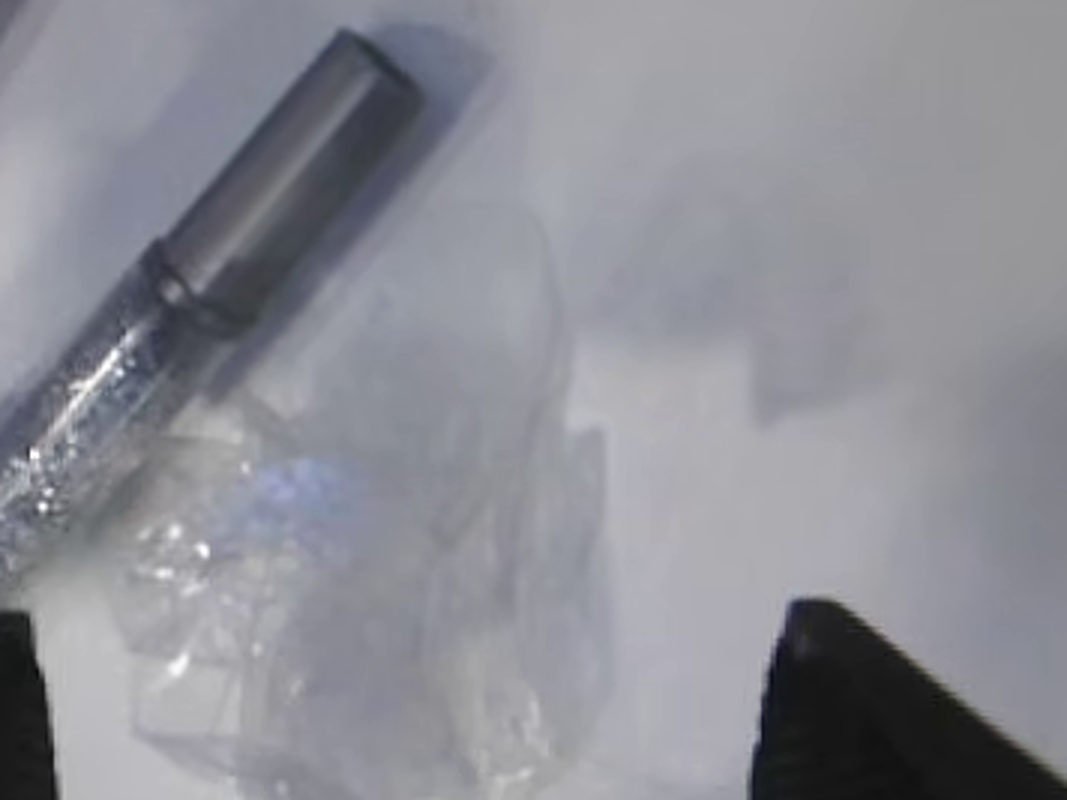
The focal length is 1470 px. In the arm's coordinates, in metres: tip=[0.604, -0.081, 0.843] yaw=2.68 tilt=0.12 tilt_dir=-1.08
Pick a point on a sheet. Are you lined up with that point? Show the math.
Sheet: at (349, 579)
Going straight down, the gripper lands at: (430, 417)
Offset right in the picture ~ -0.009 m
Offset up in the picture ~ -0.020 m
Picture right, in the arm's axes = (cos(yaw), sin(yaw)) = (cos(2.68), sin(2.68)) = (-0.895, 0.445)
Picture up, in the arm's axes = (-sin(yaw), cos(yaw)) = (-0.445, -0.895)
Move = offset right * picture right + offset up * picture up = -0.009 * (-0.895, 0.445) + (-0.020) * (-0.445, -0.895) = (0.017, 0.014) m
Goal = tip + move = (0.604, -0.081) + (0.017, 0.014) = (0.621, -0.067) m
Distance to move = sqrt(0.017**2 + 0.014**2) = 0.022 m
Lined up (within 0.02 m)? 0.022 >= 0.02, so no
